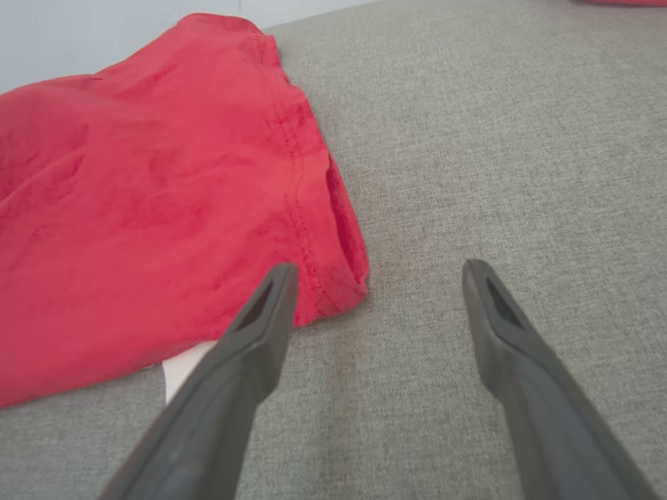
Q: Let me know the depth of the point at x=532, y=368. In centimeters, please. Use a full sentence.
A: Measured from the camera, the point at x=532, y=368 is 7.0 centimeters away.
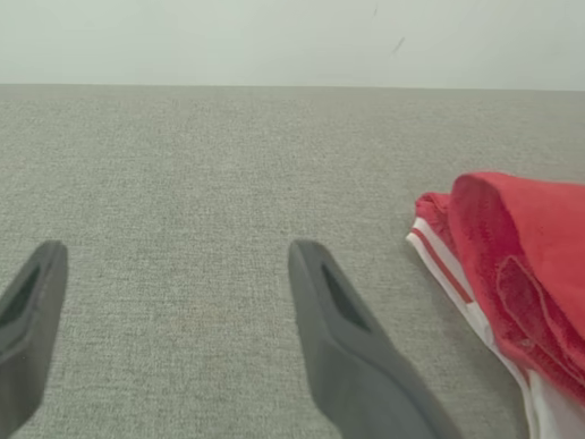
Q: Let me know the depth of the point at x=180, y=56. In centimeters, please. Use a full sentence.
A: Measured from the camera, the point at x=180, y=56 is 64.0 centimeters away.
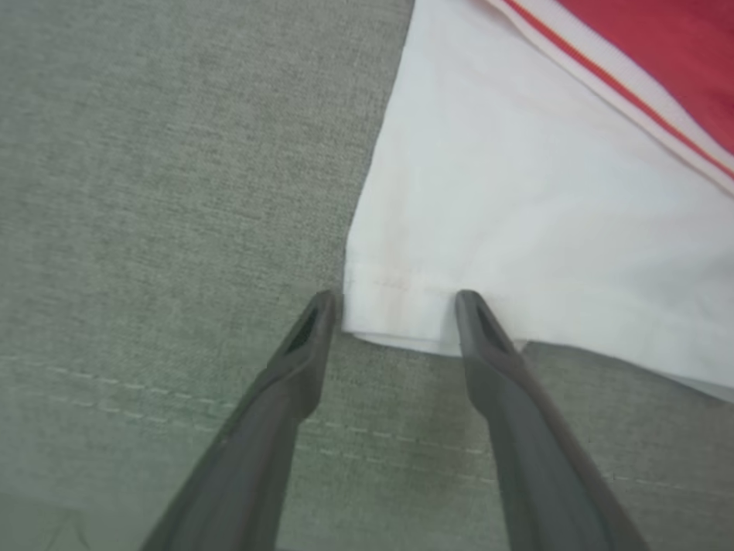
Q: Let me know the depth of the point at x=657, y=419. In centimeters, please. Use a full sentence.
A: Measured from the camera, the point at x=657, y=419 is 10.3 centimeters away.
